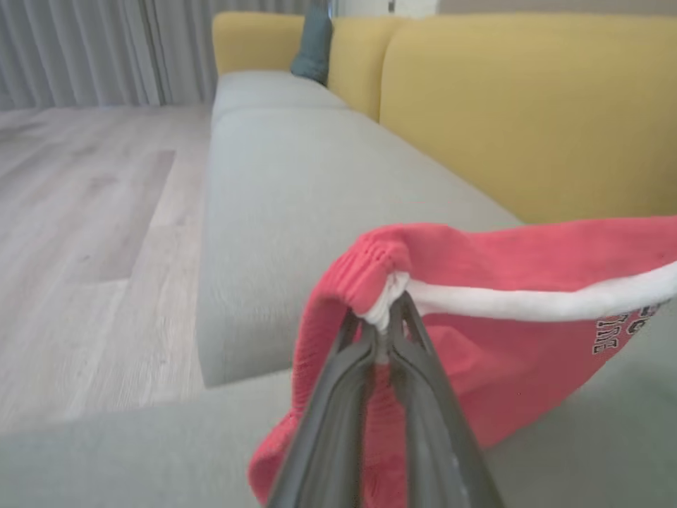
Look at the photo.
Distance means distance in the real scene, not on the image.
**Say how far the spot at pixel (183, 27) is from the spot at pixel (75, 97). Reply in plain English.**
It's about 1036 millimetres.

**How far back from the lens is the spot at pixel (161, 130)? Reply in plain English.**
It's 2389 millimetres away.

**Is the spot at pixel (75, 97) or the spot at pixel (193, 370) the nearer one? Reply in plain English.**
The spot at pixel (193, 370), it seems.

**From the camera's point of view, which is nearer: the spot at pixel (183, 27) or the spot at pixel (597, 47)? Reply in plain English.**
It looks like the spot at pixel (597, 47) is nearer.

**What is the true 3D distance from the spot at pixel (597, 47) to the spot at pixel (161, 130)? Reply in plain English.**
I get 2489 millimetres.

